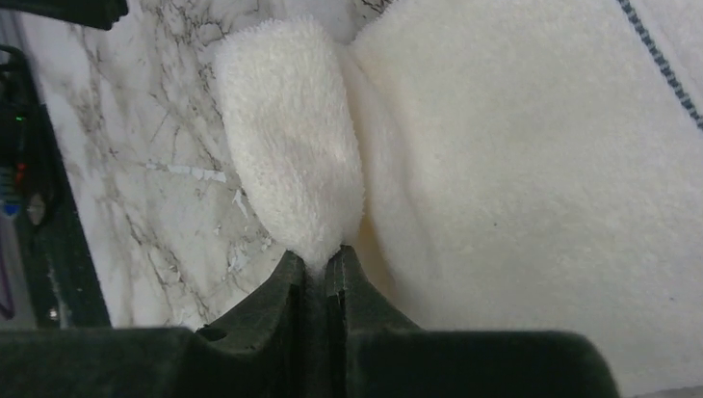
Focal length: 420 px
(1) Pixel x=507, y=176 closer than 20 centimeters to the lens? Answer yes or no.
Solution: yes
(2) Estimate how far from the lens pixel x=102, y=260 is. Answer in cm.
Solution: 33.1 centimeters
(3) Which of pixel x=344, y=287 or pixel x=160, y=87 is the shorter distance from the camera?
Solution: pixel x=344, y=287
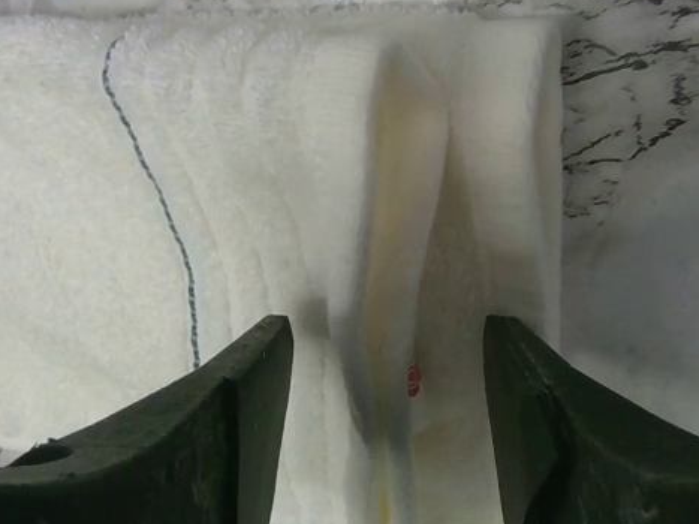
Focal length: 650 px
(4) Pixel x=240, y=27 closer than 29 centimeters to the lens? Answer yes or no.
Solution: yes
(5) Estimate how far from the lens pixel x=582, y=253 is. Answer in cm.
Solution: 13.7 centimeters
(6) Which of pixel x=648, y=466 or pixel x=294, y=253 is the shorter distance from the camera?
Solution: pixel x=648, y=466
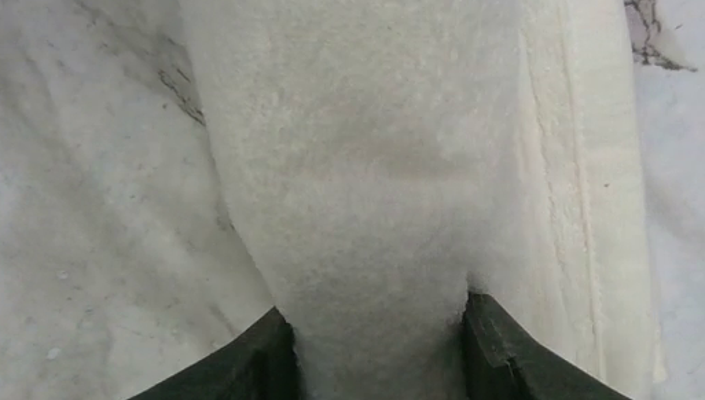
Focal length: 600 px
(7) Pixel x=298, y=2 closer than 20 centimeters to the lens? Answer yes or no.
Solution: yes
(8) Estimate how far from the lens pixel x=374, y=33 is. Answer in cm.
Solution: 10.4 centimeters
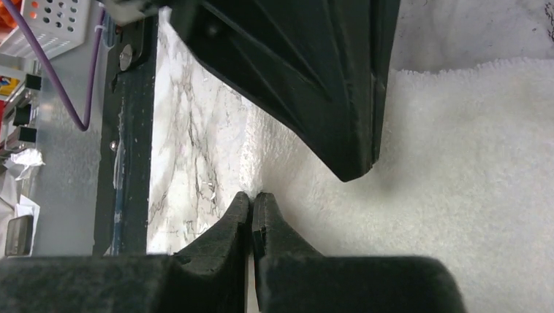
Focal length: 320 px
(9) Pixel x=262, y=206 closer than 30 centimeters to the lens? Answer yes or no.
Solution: yes
(10) Estimate how far from the lens pixel x=12, y=211 is. Answer in cm.
Solution: 77.0 centimeters
